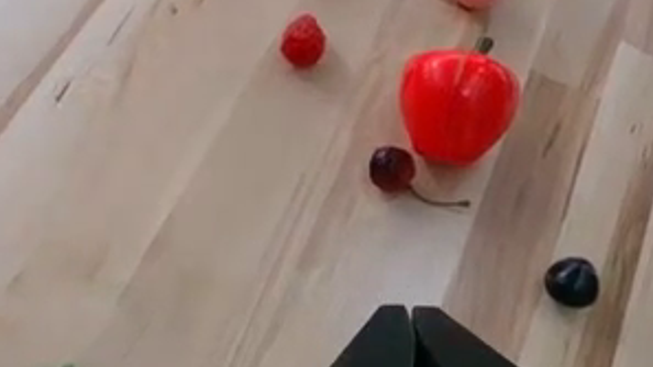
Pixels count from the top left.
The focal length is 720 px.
<question>If a laser pointer held at the big red fruit at pixel <456, 82> put its dot on the strawberry at pixel <304, 40>, in which direction across the image was it shining, left or right?</question>
<answer>Left</answer>
<question>If the image is read out row by row starting from the top, is the cherry at pixel <392, 165> reached before the big red fruit at pixel <456, 82>?</question>
<answer>No</answer>
<question>In normalised coordinates running from -1 at the right edge to +1 at the left edge, is the big red fruit at pixel <456, 82>'s horizontal coordinate positive or negative?</question>
<answer>Negative</answer>
